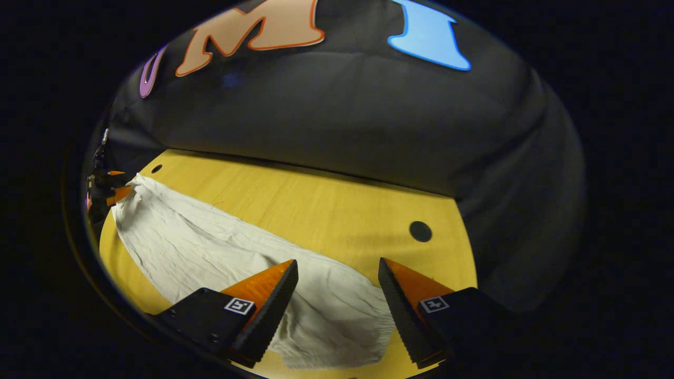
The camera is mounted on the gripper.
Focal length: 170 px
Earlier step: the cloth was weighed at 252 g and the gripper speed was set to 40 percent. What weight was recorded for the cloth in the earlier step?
252 g
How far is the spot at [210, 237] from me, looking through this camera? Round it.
about 21 centimetres
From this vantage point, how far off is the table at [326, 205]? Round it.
about 32 centimetres
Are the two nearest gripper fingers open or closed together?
The nearest gripper fingers are open, with a gap between them.
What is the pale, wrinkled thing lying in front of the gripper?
It is a piece of whitish cloth or a garment.
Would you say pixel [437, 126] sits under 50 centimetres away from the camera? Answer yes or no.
yes
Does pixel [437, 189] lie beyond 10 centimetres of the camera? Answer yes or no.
yes
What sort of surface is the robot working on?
It is working on a yellowish wooden tabletop with dark round holes in it.
